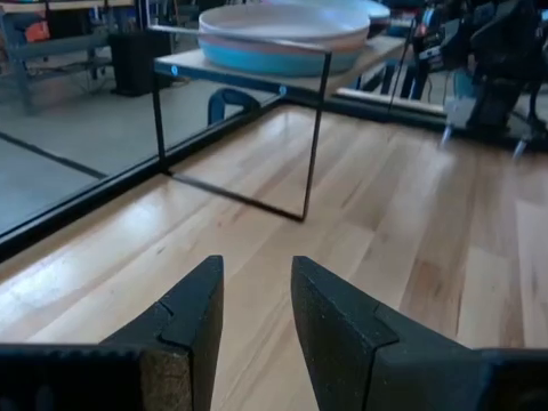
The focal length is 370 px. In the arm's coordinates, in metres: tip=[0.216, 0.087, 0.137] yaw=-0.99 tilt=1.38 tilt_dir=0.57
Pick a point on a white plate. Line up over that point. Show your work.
White plate: pixel (288, 22)
Where the gripper would land: below the image
Gap right in the image: about 0.065 m
Gap up in the image: about 0.430 m
Image right, in the arm's axes = (cos(yaw), sin(yaw)) = (cos(-0.99), sin(-0.99)) = (0.549, -0.836)
Image up, in the arm's axes = (-sin(yaw), cos(yaw)) = (0.836, 0.549)
Move = gap right * image right + gap up * image up = 0.065 * (0.549, -0.836) + 0.430 * (0.836, 0.549) = (0.395, 0.182) m
Target = tip + move = (0.216, 0.087) + (0.395, 0.182) = (0.611, 0.269) m
Distance to move = sqrt(0.395^2 + 0.182^2) = 0.435 m
Lined up before moving (within 0.02 m)? 0.435 >= 0.02, so no
